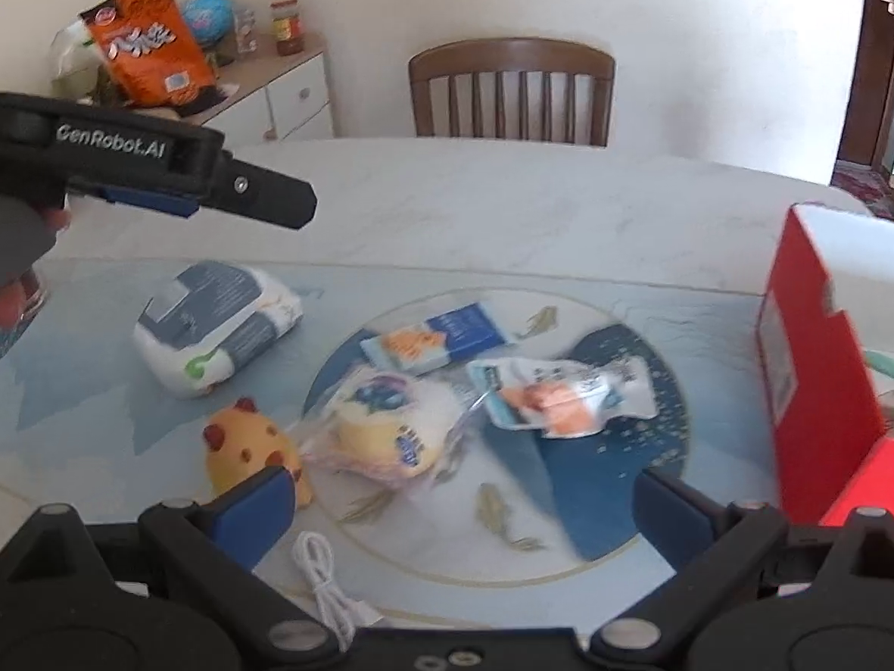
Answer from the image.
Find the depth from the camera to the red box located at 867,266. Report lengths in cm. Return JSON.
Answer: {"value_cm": 33.3}
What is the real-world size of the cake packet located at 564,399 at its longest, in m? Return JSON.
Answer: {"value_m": 0.104}
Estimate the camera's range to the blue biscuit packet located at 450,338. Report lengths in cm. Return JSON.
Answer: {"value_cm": 38.3}
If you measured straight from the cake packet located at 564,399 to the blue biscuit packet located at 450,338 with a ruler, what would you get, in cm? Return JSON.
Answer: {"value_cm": 9.3}
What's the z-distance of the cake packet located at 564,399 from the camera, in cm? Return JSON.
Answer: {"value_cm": 33.3}
